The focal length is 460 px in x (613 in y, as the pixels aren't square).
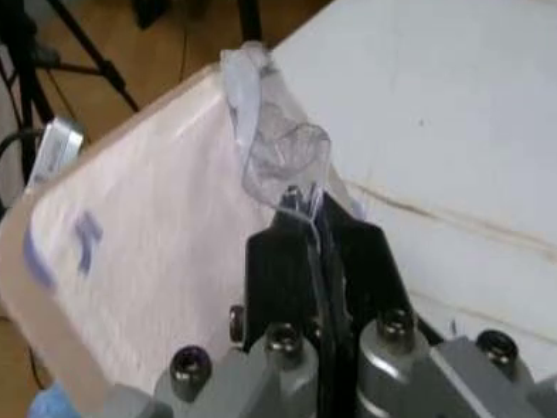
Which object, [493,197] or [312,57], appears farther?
[312,57]

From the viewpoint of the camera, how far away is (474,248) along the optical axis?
0.43 m

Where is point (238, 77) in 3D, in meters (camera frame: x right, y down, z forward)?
(-0.014, -0.035, 0.159)

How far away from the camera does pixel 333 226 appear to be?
12.5 centimetres

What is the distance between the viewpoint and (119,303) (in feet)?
0.51

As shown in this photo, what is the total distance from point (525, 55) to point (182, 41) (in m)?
1.83

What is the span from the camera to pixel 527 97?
52.6 centimetres

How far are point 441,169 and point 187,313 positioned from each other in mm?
386

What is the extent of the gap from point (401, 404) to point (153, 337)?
97 mm

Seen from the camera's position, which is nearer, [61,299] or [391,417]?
[391,417]

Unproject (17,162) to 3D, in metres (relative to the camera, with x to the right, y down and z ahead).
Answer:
(-0.540, -0.073, 0.920)

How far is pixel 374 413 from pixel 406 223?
0.38 m

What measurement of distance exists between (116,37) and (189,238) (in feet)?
7.67

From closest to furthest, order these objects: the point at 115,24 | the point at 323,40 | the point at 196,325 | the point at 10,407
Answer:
the point at 196,325, the point at 323,40, the point at 10,407, the point at 115,24

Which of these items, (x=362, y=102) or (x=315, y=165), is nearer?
(x=315, y=165)

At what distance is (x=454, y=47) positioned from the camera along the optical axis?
1.936 ft

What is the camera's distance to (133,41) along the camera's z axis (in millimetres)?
2226

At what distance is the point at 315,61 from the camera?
0.62 meters

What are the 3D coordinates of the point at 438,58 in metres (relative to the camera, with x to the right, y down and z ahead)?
(0.201, -0.142, 0.583)

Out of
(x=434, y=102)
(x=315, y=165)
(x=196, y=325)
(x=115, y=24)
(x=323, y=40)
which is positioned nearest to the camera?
(x=315, y=165)

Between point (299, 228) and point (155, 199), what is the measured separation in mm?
66

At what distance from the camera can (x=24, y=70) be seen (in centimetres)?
96.0

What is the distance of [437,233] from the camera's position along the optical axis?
1.461 ft
